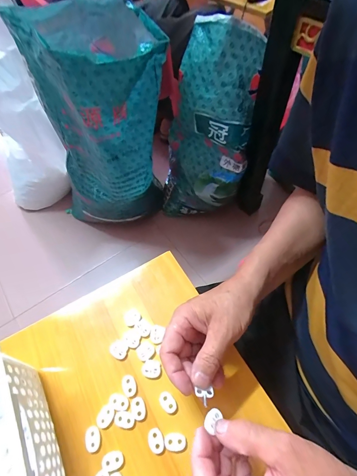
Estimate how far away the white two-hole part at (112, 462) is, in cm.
28.5
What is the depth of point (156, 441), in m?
0.29
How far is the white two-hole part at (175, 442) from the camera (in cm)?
28.8
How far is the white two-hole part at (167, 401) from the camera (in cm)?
30.7
